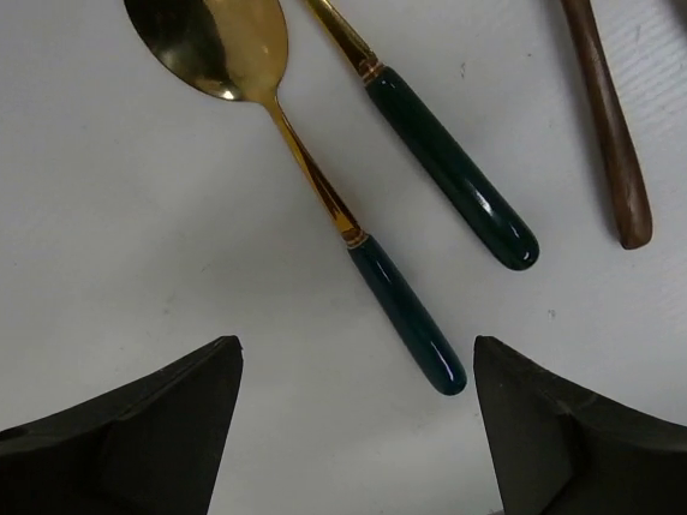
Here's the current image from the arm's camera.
Operator: How far must I translate sideways so my jaws align with the spoon at pixel (490, 216)?
Robot: right: 4.5 cm
Operator: The gripper needs to line up with the brown utensil handle at pixel (623, 171); what side-to-side move does that take?
Robot: right: 8.5 cm
Operator: Tell me how much farther the gripper must advance to line up with the brown utensil handle at pixel (623, 171).
Robot: 4.1 cm
